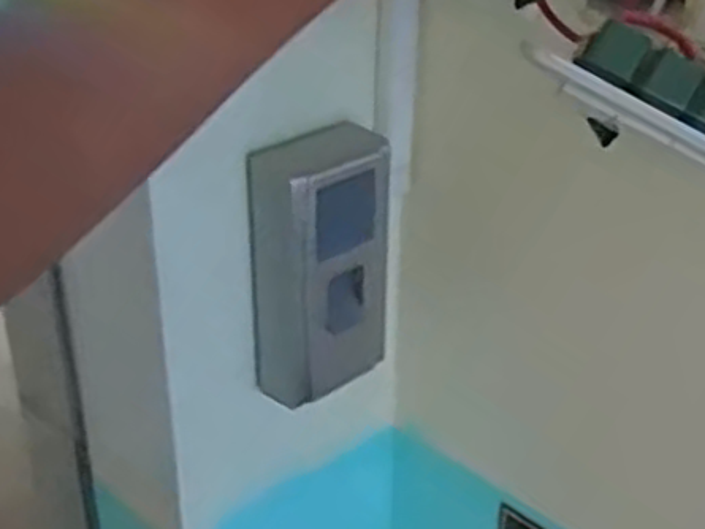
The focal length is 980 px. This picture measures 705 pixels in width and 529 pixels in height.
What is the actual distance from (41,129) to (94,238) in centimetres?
30.9

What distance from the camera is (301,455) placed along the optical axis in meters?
0.624

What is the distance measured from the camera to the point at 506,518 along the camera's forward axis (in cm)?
64.8

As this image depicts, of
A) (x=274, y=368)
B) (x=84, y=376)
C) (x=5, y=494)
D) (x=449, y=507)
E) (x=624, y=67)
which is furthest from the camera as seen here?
(x=5, y=494)

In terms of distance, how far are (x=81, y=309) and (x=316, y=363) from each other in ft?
0.512

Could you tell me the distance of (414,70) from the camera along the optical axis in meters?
0.561

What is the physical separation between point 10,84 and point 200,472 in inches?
13.70

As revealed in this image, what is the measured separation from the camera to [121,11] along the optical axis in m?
0.269

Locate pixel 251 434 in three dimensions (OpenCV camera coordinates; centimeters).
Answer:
(-6.0, 10.2, 58.1)

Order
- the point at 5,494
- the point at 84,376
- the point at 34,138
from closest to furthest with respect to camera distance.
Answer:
the point at 34,138 → the point at 84,376 → the point at 5,494

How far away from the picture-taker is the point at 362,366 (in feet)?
1.914

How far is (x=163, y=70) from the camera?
0.275 metres

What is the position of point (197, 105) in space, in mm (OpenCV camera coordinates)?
(-47, -48, 292)

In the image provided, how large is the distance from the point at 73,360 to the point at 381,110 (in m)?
0.249

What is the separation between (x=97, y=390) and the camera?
62.7 cm

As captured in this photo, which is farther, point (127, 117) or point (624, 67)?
point (624, 67)

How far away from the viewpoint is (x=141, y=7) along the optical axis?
27.0 centimetres

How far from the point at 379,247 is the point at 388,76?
98mm

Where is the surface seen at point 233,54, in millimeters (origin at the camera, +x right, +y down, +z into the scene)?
(-35, -61, 285)

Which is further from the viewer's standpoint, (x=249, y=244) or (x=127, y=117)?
(x=249, y=244)

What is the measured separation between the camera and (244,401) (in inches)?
22.34

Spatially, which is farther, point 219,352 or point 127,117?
point 219,352
